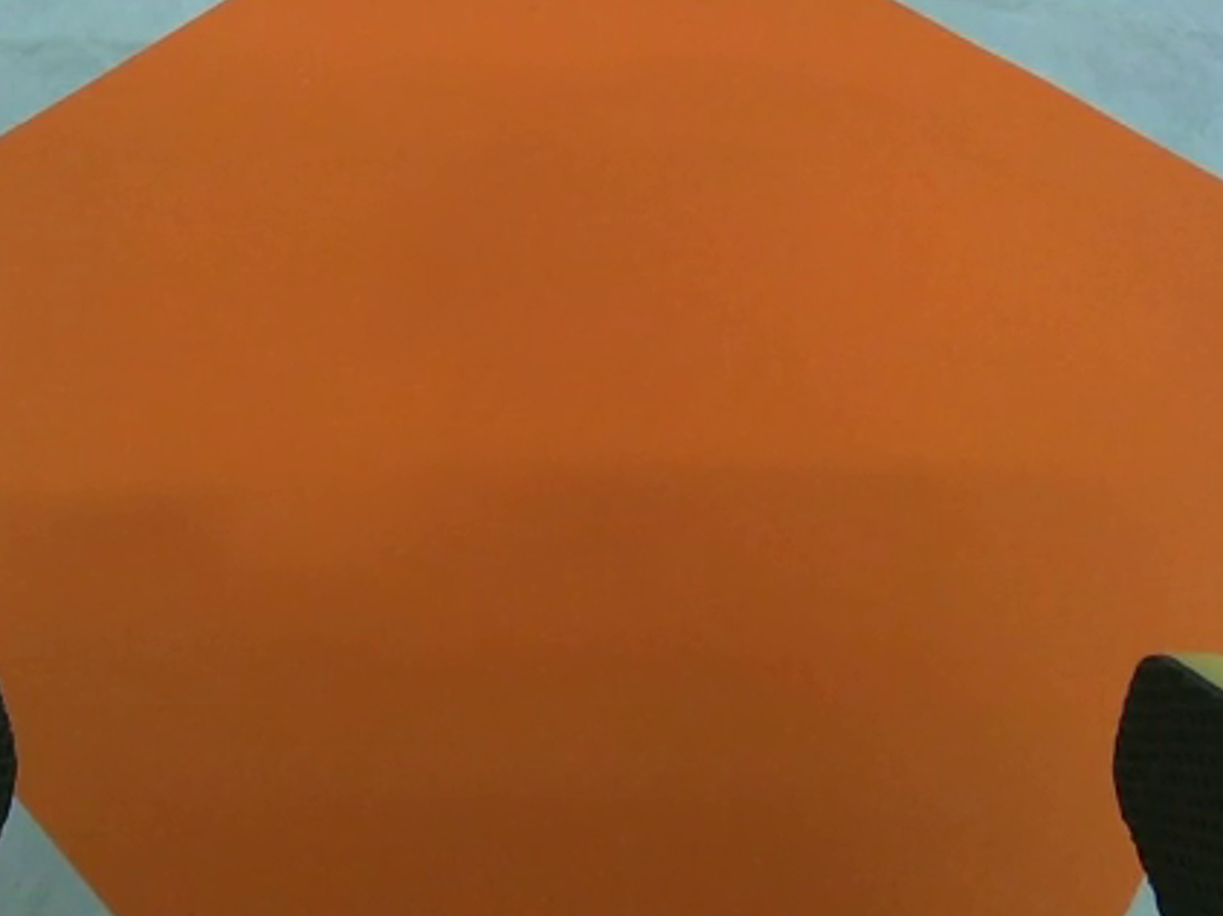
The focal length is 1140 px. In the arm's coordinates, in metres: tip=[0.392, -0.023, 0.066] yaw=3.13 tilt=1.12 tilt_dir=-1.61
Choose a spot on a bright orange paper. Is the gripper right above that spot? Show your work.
Bright orange paper: pixel (560, 447)
Where the gripper would land: (532, 854)
Offset right in the image ~ 0.003 m
Offset up in the image ~ 0.052 m
Image right, in the arm's axes = (cos(yaw), sin(yaw)) = (cos(3.13), sin(3.13)) = (-1.000, 0.012)
Image up, in the arm's axes = (-sin(yaw), cos(yaw)) = (-0.012, -1.000)
Move = offset right * image right + offset up * image up = 0.003 * (-1.000, 0.012) + 0.052 * (-0.012, -1.000) = (-0.004, -0.052) m
Target = tip + move = (0.392, -0.023) + (-0.004, -0.052) = (0.388, -0.075) m
Distance to move = sqrt((-0.004)**2 + (-0.052)**2) = 0.052 m
Lined up (within 0.02 m)? 0.052 >= 0.02, so no
